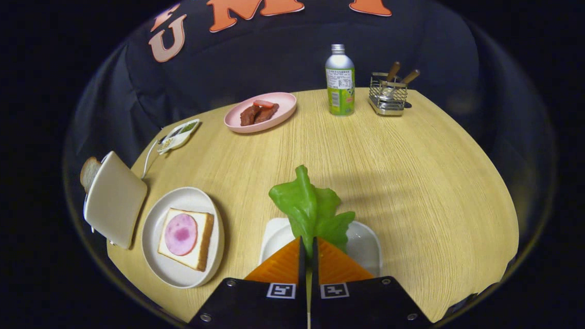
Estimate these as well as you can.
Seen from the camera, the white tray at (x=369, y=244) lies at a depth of 15.5 centimetres.
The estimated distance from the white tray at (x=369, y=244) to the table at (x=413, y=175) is 15.7 centimetres.
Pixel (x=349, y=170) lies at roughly 26.5 centimetres from the camera.
